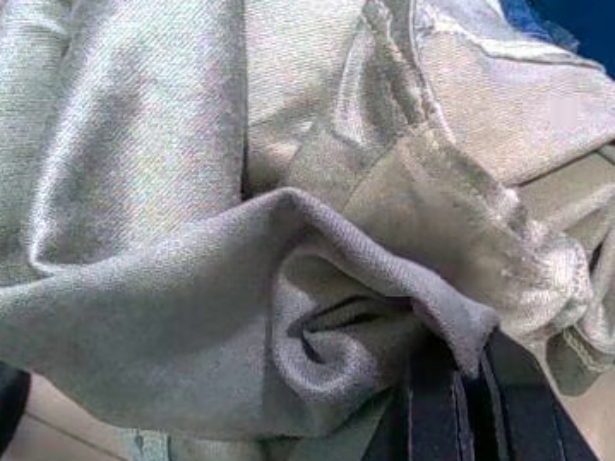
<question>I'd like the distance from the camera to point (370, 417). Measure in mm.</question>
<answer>106 mm</answer>
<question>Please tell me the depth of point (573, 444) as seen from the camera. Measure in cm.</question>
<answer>7.6 cm</answer>
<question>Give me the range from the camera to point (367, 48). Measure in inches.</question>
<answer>4.6 in</answer>
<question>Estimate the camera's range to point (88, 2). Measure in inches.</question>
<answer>4.6 in</answer>
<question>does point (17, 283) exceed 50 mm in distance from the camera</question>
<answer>Yes</answer>
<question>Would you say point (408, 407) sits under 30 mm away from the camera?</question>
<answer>No</answer>
